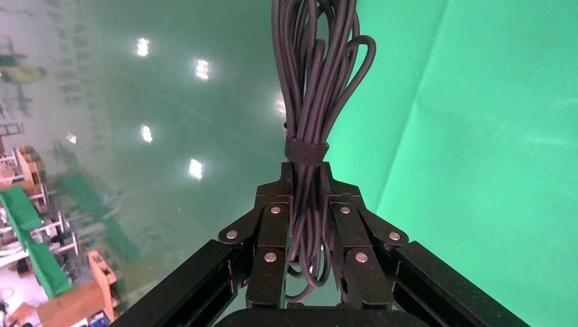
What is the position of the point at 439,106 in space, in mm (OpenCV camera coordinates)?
(168, -68, 331)

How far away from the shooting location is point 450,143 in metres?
0.334

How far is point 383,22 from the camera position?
34.2cm

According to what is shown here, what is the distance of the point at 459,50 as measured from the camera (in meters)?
0.307

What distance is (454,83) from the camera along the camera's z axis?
31.6cm

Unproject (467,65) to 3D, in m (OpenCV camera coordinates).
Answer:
(0.184, -0.106, 0.305)

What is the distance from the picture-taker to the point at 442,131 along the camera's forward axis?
33.6cm

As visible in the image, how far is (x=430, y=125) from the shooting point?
1.120 ft

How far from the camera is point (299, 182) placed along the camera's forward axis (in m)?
0.153

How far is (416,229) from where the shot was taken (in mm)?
389

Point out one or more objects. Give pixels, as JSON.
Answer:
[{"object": "strap", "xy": [305, 150]}, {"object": "cable", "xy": [310, 102]}]
